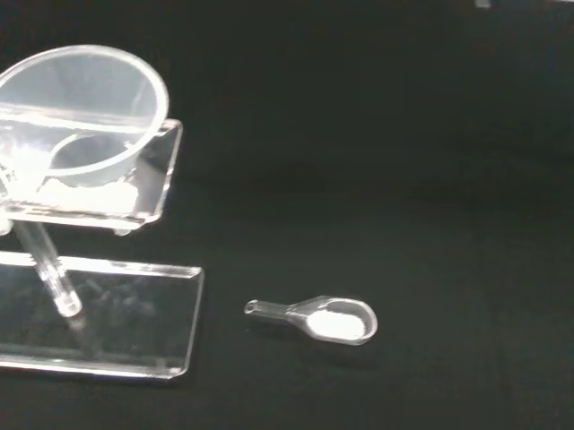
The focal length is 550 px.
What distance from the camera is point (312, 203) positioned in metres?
0.537

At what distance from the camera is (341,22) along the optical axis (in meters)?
0.738

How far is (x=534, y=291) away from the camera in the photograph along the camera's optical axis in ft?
1.611

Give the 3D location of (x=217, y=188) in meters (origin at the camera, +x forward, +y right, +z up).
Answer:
(0.541, -0.071, 0.027)

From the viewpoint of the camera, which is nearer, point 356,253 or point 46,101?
point 46,101

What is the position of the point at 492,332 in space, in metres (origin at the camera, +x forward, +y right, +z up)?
(0.462, 0.170, -0.098)

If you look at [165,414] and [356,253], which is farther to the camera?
[356,253]

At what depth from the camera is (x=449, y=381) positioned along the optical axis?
433 mm

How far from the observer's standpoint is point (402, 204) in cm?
54.4

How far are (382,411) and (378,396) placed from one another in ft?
0.038

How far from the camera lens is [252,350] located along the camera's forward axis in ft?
1.430

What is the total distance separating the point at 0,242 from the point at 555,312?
0.487 meters

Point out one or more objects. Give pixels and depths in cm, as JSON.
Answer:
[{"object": "small scoop", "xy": [324, 320], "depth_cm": 45.0}, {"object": "stand", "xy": [99, 322], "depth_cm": 44.1}]

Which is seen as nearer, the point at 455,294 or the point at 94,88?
the point at 94,88

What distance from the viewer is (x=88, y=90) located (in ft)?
1.016

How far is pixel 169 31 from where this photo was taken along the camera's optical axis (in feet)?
2.287

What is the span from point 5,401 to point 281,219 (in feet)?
0.873

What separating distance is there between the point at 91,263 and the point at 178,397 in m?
0.144
